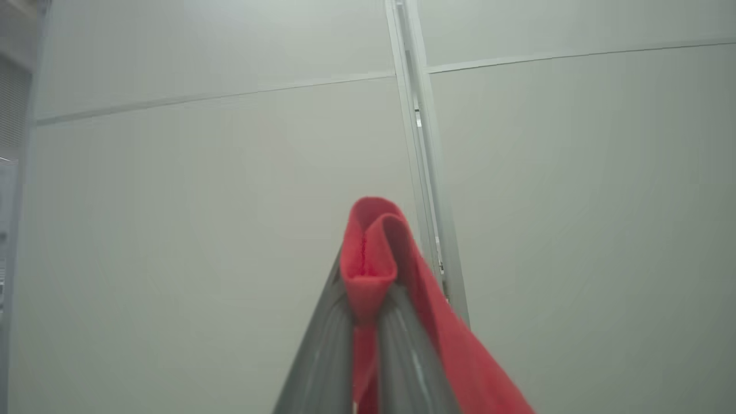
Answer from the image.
[request] Give the 3D distance separating the surface at (x=336, y=164) and the surface at (x=227, y=322).
[A] 21.4 centimetres
[B] 39.0 centimetres
[reply] B
[request] Give the depth of the surface at (x=248, y=105) relative to the camera.
[A] 105.7 centimetres
[B] 59.6 centimetres
[reply] B
[request] What's the distance between the surface at (x=91, y=165) and the surface at (x=340, y=123)?
[A] 27.7 centimetres
[B] 54.3 centimetres
[C] 106.6 centimetres
[D] 209.1 centimetres
[reply] B
